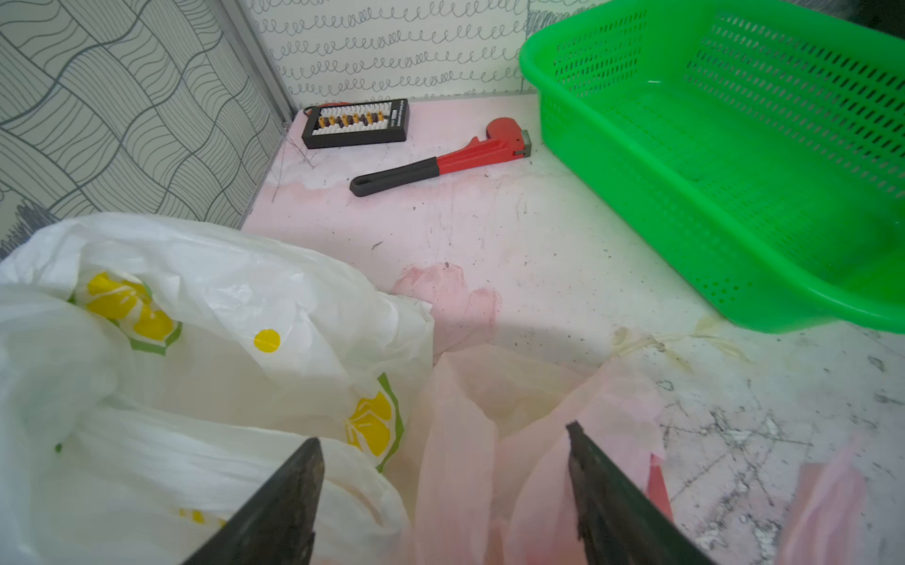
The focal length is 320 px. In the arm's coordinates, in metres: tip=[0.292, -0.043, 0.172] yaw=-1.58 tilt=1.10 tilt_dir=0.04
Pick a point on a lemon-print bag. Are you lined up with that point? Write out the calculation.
Lemon-print bag: pixel (221, 317)
Where the gripper would land if it went straight down: (469, 491)
Error right in the picture ≈ -0.108 m
Error up in the picture ≈ 0.058 m
Picture right, in the arm's axes = (cos(yaw), sin(yaw)) = (cos(-1.58), sin(-1.58)) = (-0.009, -1.000)
Picture up, in the arm's axes = (-sin(yaw), cos(yaw)) = (1.000, -0.009)
Move = error right × picture right + error up × picture up = -0.108 × (-0.009, -1.000) + 0.058 × (1.000, -0.009) = (0.059, 0.107) m
Goal = tip + move = (0.292, -0.043) + (0.059, 0.107) = (0.351, 0.064) m
Distance to move = √(0.059² + 0.107²) = 0.122 m
Lined up (within 0.02 m)? 0.122 ≥ 0.02, so no
